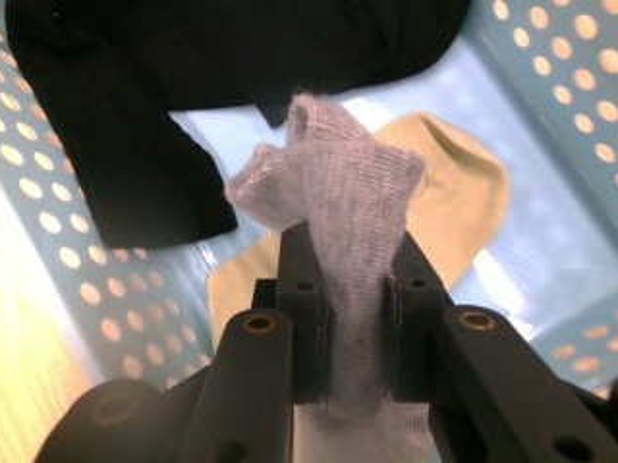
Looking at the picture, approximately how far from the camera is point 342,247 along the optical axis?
0.087 meters

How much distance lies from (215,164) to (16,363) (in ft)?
0.508

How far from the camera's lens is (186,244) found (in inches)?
8.10

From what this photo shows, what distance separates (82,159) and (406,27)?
157 millimetres

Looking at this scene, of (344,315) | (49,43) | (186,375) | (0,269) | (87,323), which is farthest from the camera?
(0,269)

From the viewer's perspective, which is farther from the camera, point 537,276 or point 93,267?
point 537,276

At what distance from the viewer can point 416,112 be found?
199 millimetres

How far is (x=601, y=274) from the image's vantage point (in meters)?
0.193

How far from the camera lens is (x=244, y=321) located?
7.2 centimetres

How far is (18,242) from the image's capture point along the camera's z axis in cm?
13.7

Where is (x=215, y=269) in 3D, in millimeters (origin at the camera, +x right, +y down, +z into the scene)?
(-46, 18, 205)

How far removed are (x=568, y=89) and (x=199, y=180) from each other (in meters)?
0.166

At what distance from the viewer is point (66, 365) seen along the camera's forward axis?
0.222 metres

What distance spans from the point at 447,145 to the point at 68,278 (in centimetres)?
16.4

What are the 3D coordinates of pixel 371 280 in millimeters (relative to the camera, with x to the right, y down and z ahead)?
(13, 10, 85)

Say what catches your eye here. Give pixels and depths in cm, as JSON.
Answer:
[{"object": "black sock", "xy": [147, 145], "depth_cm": 20.0}]

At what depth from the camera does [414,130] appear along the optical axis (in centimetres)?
19.9

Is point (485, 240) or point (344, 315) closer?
point (344, 315)
